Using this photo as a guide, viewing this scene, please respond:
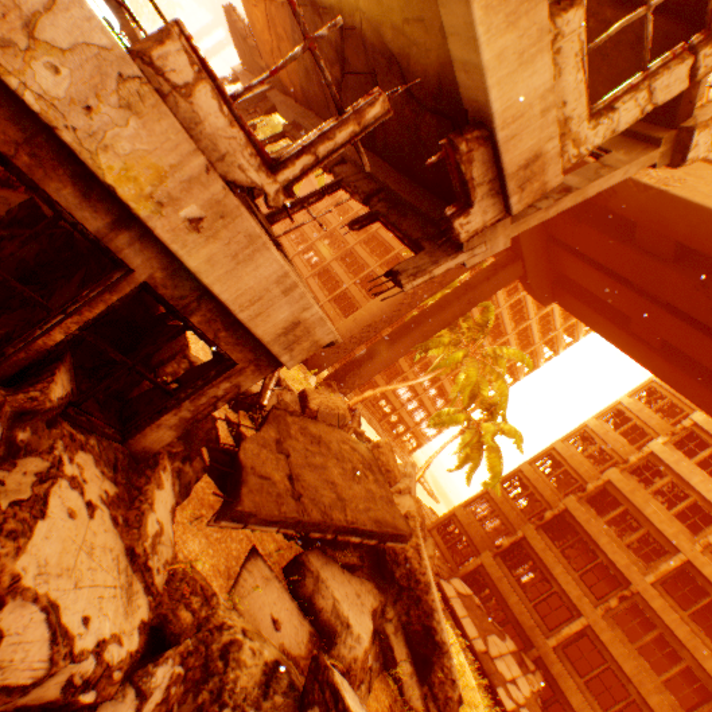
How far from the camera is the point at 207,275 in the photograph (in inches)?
146

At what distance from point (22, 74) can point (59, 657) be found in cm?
355

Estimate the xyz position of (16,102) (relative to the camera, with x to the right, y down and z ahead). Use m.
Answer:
(-2.16, -1.61, 2.57)

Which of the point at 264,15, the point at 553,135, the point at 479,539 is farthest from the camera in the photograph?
the point at 479,539

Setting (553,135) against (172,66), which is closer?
(172,66)

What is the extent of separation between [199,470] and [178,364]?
2.24 metres

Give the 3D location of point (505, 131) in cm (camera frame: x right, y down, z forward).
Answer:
(140, -214, 401)

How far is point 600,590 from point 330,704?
133ft

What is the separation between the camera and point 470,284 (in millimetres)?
24881

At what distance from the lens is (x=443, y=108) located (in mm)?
4754

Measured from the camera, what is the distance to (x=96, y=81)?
8.41 feet

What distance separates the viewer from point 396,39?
4930mm

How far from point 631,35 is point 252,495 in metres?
7.88

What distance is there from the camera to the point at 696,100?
5447 millimetres

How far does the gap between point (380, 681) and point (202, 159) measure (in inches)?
341

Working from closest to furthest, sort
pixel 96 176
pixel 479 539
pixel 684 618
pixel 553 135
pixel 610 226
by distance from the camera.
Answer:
pixel 96 176 → pixel 553 135 → pixel 610 226 → pixel 684 618 → pixel 479 539

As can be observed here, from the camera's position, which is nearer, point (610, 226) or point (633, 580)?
point (610, 226)

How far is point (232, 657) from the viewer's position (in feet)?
14.7

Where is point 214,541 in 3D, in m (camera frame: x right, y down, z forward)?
(-2.02, 2.61, 6.18)

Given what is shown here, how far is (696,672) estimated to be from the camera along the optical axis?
21.2 meters

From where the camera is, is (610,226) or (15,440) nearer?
(15,440)

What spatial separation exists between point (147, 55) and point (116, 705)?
185 inches

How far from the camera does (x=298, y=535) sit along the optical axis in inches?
319
